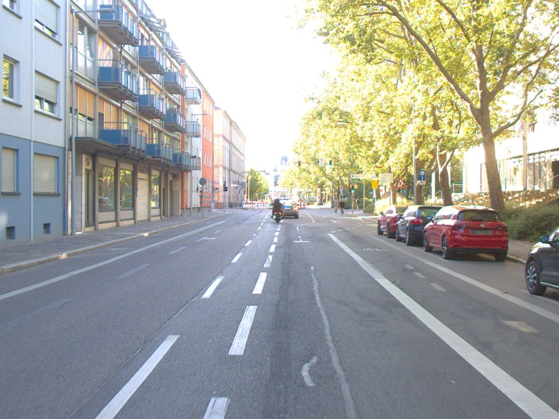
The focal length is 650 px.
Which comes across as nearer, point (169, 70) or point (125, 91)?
point (125, 91)

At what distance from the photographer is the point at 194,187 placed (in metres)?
62.2

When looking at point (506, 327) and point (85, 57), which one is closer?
point (506, 327)

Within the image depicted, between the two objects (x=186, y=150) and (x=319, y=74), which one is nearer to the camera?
(x=186, y=150)

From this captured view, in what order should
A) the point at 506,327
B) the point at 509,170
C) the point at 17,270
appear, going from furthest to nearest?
1. the point at 509,170
2. the point at 17,270
3. the point at 506,327

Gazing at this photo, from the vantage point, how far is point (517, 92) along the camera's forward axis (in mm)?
32860

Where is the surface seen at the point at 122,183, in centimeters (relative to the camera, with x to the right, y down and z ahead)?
(-926, -148, 3881)

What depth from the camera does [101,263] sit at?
673 inches

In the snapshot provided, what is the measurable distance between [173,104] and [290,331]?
46020mm

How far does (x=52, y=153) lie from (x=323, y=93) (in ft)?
139

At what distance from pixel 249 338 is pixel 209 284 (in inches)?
196

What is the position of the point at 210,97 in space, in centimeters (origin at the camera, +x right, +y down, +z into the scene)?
(-760, -1186, 7258)

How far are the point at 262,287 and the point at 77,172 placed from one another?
18.8 metres

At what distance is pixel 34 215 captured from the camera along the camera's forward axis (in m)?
23.0

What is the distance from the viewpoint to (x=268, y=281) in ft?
41.5

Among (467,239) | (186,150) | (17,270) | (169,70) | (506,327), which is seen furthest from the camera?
(186,150)

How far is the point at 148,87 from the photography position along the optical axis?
1673 inches

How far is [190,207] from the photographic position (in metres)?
58.7

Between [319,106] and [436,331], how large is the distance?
2169 inches

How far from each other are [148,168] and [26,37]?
19.9 metres

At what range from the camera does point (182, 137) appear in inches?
2164

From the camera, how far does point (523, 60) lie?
32.8 meters

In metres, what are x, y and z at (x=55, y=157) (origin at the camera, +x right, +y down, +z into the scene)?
(-8.51, -1.89, 25.21)
